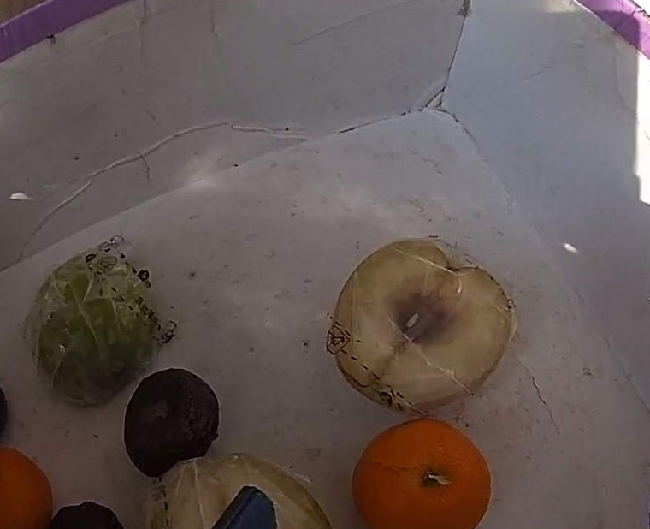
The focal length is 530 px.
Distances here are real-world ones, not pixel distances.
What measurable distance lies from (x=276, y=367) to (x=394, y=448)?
68 millimetres

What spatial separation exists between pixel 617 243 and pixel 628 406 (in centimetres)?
7.1

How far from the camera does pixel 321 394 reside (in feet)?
0.662

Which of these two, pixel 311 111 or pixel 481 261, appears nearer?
pixel 481 261

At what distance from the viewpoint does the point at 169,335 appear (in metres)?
0.218

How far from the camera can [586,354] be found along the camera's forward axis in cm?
20.3

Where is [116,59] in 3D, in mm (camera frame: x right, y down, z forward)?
(-90, -85, 195)

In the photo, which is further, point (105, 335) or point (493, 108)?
point (493, 108)

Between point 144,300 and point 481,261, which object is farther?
point 481,261

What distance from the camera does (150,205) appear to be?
0.255 metres

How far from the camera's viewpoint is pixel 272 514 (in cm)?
11.3

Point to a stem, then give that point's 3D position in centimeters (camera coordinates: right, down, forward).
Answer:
[439, 478], at (3.3, 6.4, 14.6)

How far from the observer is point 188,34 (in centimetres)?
20.1

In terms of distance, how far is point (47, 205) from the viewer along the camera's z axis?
23.1 cm

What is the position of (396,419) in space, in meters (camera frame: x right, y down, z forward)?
(0.026, 0.059, 0.194)

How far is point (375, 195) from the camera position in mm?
251

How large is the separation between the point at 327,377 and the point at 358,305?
3.6 centimetres

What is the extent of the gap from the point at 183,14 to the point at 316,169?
0.105 metres
